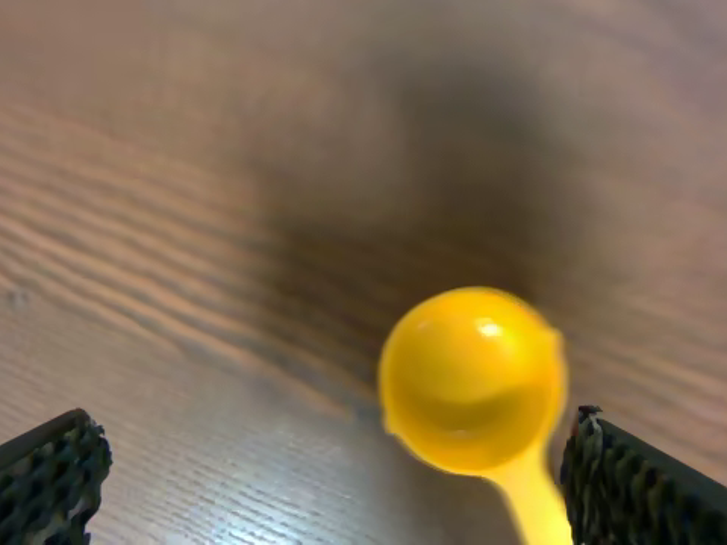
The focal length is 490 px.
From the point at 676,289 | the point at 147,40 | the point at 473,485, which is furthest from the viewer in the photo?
the point at 147,40

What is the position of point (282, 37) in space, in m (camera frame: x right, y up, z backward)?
(-0.040, 0.115, -0.238)

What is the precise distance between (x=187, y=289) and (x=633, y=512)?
178 millimetres

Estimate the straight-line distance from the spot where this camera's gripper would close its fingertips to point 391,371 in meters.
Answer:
0.079

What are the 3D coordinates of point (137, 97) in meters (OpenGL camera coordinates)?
(-0.108, 0.084, -0.229)

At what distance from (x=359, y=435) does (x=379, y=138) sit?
131 millimetres

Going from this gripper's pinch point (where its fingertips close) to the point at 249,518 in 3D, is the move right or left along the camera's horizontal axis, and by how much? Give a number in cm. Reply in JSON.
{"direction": "left", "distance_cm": 3.9}

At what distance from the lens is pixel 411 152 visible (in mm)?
226

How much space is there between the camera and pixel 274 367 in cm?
20.3

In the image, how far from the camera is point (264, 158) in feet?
0.734

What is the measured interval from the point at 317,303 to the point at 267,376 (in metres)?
0.037

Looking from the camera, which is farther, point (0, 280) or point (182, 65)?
point (182, 65)

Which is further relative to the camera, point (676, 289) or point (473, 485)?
point (676, 289)

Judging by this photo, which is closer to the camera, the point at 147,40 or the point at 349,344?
the point at 349,344

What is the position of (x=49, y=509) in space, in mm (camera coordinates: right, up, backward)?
(-54, -41, -81)

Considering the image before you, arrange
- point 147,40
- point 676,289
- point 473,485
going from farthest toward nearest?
point 147,40
point 676,289
point 473,485

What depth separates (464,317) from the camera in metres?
0.176

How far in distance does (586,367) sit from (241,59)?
0.687ft

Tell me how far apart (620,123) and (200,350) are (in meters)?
0.215

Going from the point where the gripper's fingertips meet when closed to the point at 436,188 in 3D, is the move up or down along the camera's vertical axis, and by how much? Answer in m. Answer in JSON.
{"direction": "up", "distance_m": 0.071}

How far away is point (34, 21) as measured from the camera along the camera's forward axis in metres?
0.236

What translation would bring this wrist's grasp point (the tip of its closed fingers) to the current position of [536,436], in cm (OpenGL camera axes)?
(6.5, -2.3, -7.6)

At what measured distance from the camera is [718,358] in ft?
0.688

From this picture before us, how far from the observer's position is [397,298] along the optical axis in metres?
0.211

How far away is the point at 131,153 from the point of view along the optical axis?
0.222 meters

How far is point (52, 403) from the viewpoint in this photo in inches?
7.72

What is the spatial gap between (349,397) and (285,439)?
0.031m
